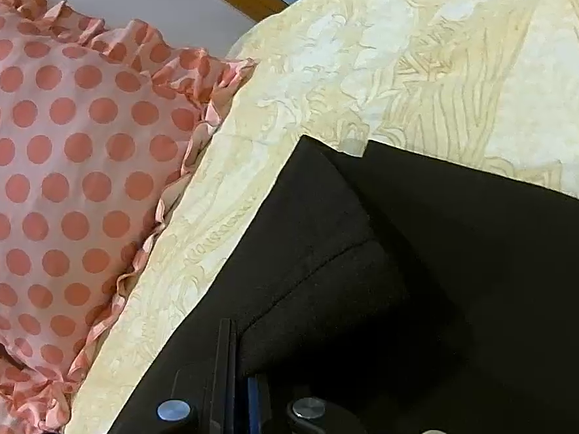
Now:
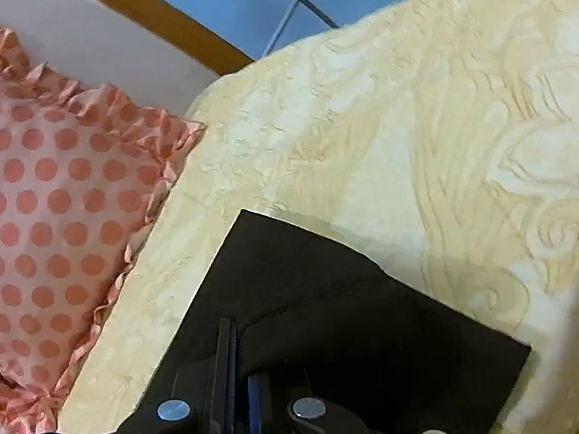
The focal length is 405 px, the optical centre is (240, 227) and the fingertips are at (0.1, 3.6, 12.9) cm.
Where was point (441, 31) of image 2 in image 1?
out of view
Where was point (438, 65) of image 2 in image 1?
out of view
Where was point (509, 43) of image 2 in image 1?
out of view
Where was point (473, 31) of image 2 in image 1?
out of view
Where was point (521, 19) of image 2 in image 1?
out of view
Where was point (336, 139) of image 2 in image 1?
[467, 45]
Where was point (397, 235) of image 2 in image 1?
out of view
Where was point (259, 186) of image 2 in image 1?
[352, 111]
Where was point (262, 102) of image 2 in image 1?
[335, 26]
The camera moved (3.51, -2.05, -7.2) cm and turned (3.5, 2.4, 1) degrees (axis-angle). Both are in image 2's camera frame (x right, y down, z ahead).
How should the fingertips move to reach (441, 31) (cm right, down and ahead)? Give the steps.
Match in image 1: out of view, so can't triangulate
Depth ~ 18.0 cm
Right of the camera ~ 10.8 cm
Down from the camera ~ -10.6 cm
Offset = (right, down, depth) - fingertips = (10.8, -10.6, 18.0) - (0.1, 3.6, 12.9) = (10.7, -14.2, 5.1) cm
Between the fingers? no
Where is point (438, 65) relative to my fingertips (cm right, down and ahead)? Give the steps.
Match in image 1: out of view, so can't triangulate
Depth ~ 17.4 cm
Right of the camera ~ 9.9 cm
Down from the camera ~ -8.2 cm
Offset = (right, down, depth) - fingertips = (9.9, -8.2, 17.4) - (0.1, 3.6, 12.9) = (9.8, -11.8, 4.5) cm
Between the fingers? no
